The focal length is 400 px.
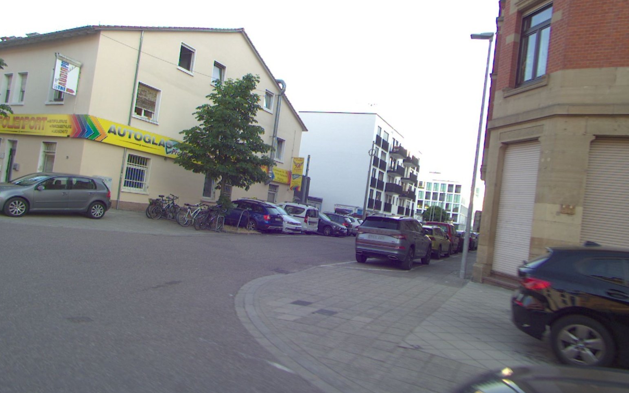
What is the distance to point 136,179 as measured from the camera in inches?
814

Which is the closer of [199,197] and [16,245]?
[16,245]

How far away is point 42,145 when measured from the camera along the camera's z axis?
64.7 ft

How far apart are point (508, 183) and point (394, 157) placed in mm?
54446

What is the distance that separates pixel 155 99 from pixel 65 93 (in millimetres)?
4227

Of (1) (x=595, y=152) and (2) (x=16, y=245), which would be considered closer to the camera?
(2) (x=16, y=245)

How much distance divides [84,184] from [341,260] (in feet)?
34.1

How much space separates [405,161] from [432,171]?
24669 mm

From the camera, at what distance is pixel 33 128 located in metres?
19.9

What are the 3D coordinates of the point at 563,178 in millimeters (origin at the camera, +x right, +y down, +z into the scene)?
(5807, -406, 9369)

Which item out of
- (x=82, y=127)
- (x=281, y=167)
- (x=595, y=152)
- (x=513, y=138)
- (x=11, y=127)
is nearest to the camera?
(x=595, y=152)

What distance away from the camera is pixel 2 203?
12.4m

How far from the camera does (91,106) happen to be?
1806 cm

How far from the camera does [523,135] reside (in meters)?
10.5

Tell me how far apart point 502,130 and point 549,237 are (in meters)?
3.26

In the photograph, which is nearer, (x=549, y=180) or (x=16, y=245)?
(x=16, y=245)

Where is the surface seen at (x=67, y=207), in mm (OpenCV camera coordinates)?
(-8599, 377, 14001)

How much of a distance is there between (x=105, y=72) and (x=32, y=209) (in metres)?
7.95

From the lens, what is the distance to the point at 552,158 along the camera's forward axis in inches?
376

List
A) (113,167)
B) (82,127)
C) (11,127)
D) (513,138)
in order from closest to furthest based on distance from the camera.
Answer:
(513,138)
(82,127)
(113,167)
(11,127)

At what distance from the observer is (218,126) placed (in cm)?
1793

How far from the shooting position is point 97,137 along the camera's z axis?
18239mm

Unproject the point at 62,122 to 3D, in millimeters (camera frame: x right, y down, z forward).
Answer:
(-11679, -3293, 18657)
